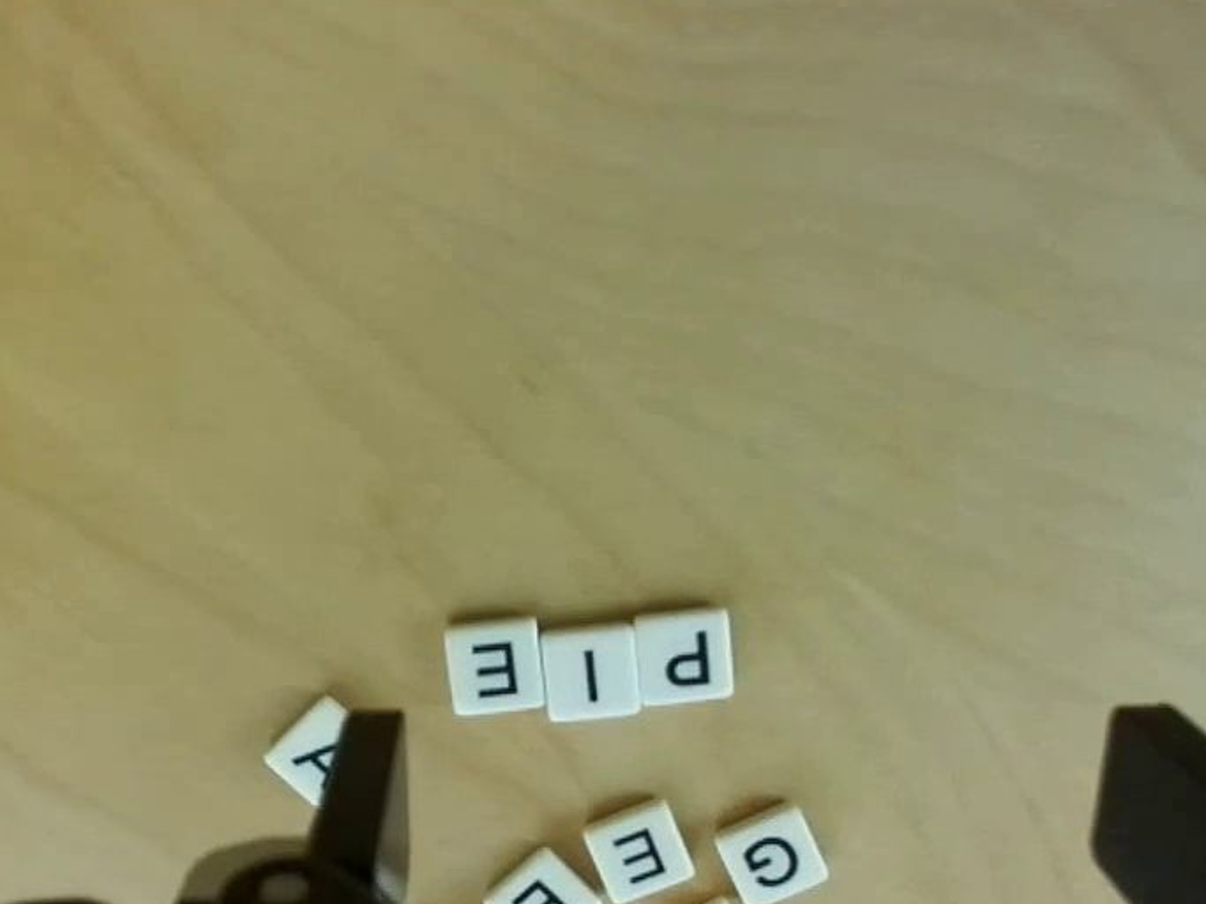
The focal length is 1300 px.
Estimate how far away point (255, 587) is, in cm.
25.7
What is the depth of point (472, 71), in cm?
22.9
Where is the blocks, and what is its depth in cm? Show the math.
Position in the image: (640, 850)
Endpoints: (595, 870), (680, 835)
Size in pixels = sqrt((680 - 595)^2 + (870 - 835)^2) = 92 px
Actual size ≈ 1.9 cm
Distance from the camera = focal length * actual size / size in pixels = 1300 * 1.9 / 92 = 26.8 cm
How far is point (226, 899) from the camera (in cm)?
11.4
